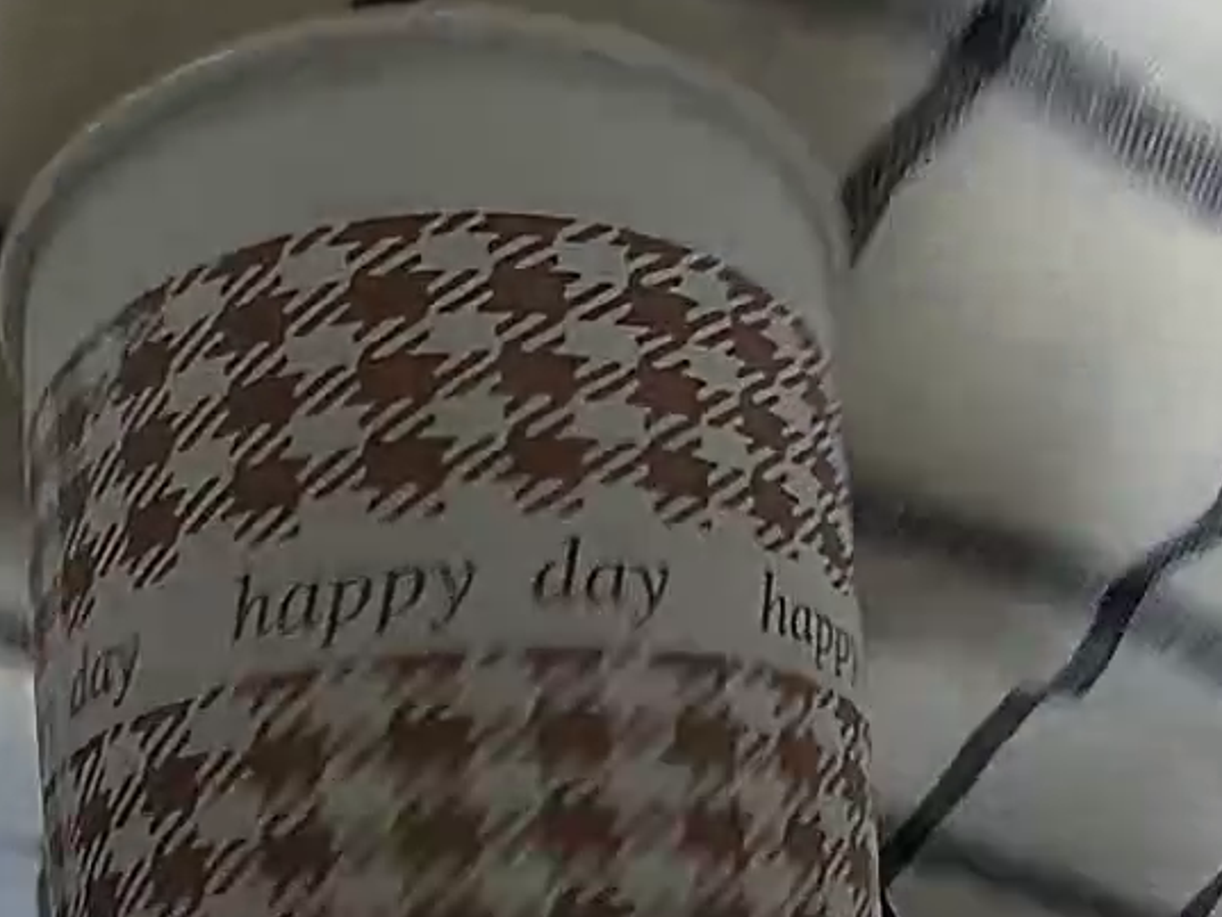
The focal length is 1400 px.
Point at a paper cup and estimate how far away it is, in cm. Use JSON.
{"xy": [422, 344], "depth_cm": 8.1}
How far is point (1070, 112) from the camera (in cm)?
11.5
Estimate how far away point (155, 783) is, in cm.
8.2
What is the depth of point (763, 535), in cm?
8.7
